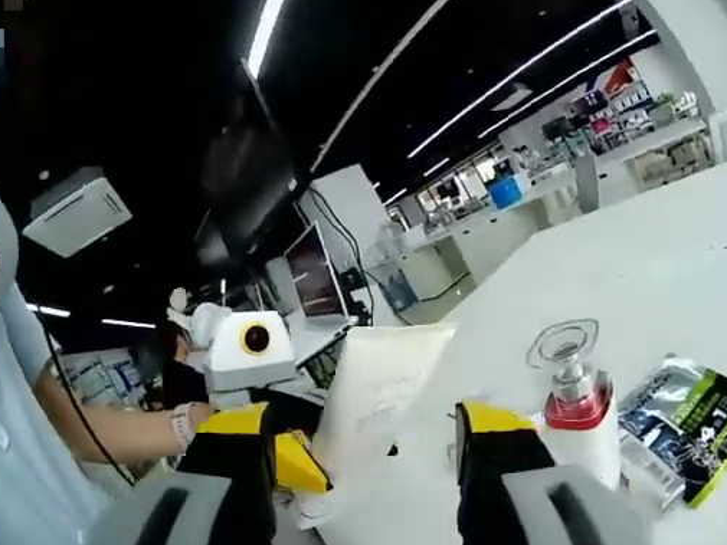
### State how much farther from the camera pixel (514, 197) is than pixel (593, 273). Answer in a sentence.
From the camera, pixel (514, 197) is more distant than pixel (593, 273) by 2.02m.

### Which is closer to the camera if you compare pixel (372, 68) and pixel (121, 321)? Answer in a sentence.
Weighing pixel (372, 68) against pixel (121, 321) for camera distance, the nearer is pixel (372, 68).

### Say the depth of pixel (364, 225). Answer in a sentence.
Seen from the camera, pixel (364, 225) lies at a depth of 4.75m.

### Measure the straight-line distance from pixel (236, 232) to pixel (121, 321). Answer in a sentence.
As the crow flies, pixel (236, 232) to pixel (121, 321) is 4.56m.

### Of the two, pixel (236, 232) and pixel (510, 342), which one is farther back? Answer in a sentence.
As for pixel (236, 232) and pixel (510, 342), the farther away is pixel (236, 232).

